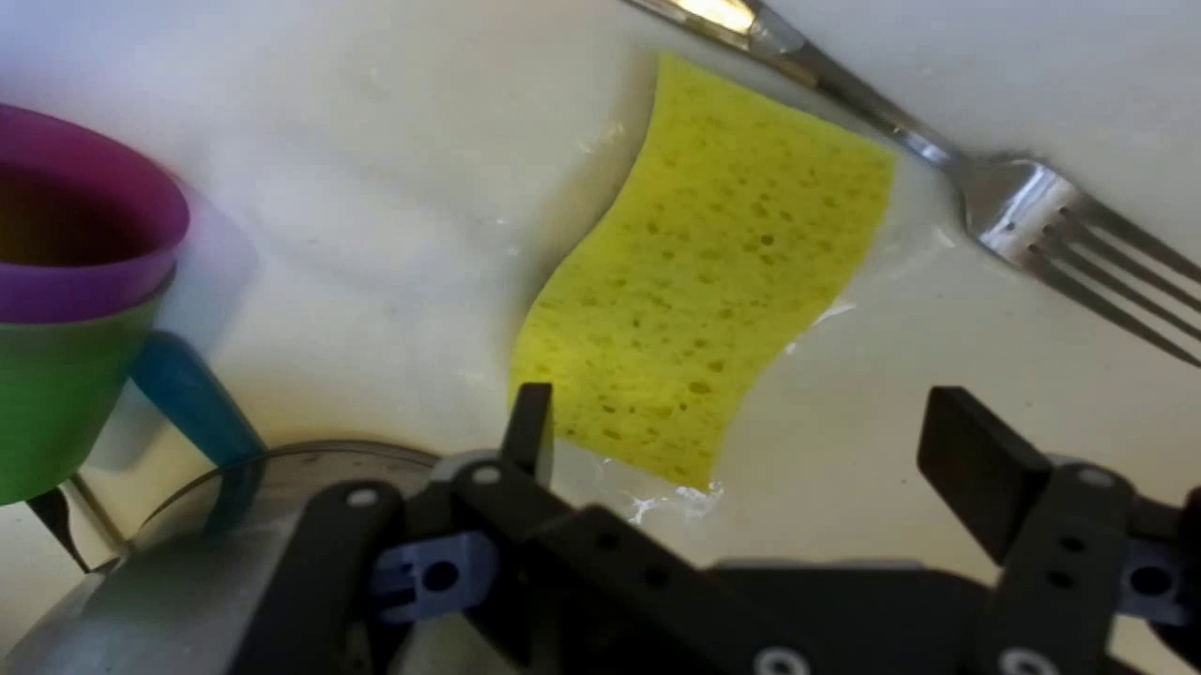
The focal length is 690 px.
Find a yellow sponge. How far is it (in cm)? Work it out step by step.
Position in the image: (719, 256)
Opposite edges: (608, 456), (787, 108)
Apparent size = sqrt((787 - 608)^2 + (456 - 108)^2) = 391 px
True size ≈ 11.5 cm
Depth = focal length * true size / apparent size = 690 * 11.5 / 391 = 20.3 cm
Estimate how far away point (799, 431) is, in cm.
23.1
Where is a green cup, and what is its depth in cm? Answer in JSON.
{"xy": [64, 359], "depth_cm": 18.4}
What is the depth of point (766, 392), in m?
0.23
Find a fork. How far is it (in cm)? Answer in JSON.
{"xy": [1036, 218], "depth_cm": 19.9}
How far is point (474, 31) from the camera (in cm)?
19.7
